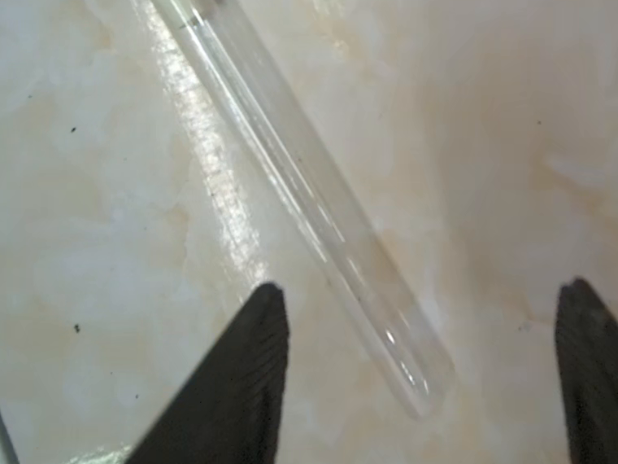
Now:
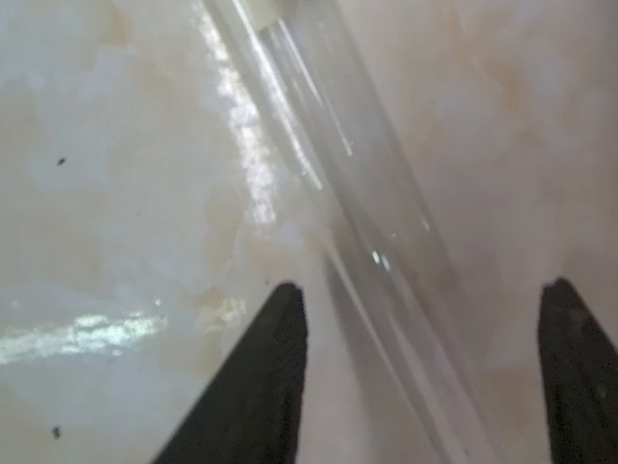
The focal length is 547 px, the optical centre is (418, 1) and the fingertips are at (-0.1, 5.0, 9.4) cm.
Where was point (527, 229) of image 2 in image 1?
[376, 132]
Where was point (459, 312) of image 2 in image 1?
[341, 195]
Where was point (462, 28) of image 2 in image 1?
[316, 10]
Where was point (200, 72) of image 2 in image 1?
[158, 58]
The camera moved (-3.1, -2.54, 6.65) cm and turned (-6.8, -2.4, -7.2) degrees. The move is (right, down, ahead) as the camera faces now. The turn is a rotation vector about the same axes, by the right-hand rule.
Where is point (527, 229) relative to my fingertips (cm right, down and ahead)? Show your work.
Same point in image 1: (376, 132)
Lens distortion: small
With the camera's turn undone = (376, 132) rotated by (6.8, 2.4, 7.2) degrees = (388, 60)
Shift in y = 60 - 229 = -169 px
Pixels from centre = 60 - 1 = 59 px
Depth = (focal length · move down - pixels from centre · move ahead) / shift = (547 · (-2.54) - 59 · 6.65) / (-169) = (-1389.38 - 392.35) / (-169) = -1781.73 / (-169) = 10.5 cm
Right of the camera ≈ 2.1 cm
Down from the camera ≈ 4.1 cm
Offset = (right, down, depth) - fingertips = (2.1, 4.1, 10.5) - (-0.1, 5.0, 9.4) = (2.2, -0.9, 1.1) cm
Would closing now pinch that exact spot? maybe
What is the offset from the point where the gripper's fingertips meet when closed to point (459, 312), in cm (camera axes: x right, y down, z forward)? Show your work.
Same point in image 1: (341, 195)
Lens distortion: small
With the camera's turn undone = (341, 195) rotated by (6.8, 2.4, 7.2) degrees = (348, 115)
Shift in y = 115 - 312 = -197 px
Pixels from centre = 115 - 1 = 114 px
Depth = (focal length · move down - pixels from centre · move ahead) / shift = (547 · (-2.54) - 114 · 6.65) / (-197) = (-1389.38 - 758.1) / (-197) = -2147.48 / (-197) = 10.9 cm
Right of the camera ≈ 0.8 cm
Down from the camera ≈ 5.8 cm
Offset = (right, down, depth) - fingertips = (0.8, 5.8, 10.9) - (-0.1, 5.0, 9.4) = (0.9, 0.8, 1.5) cm
Would closing now pinch that exact spot? maybe
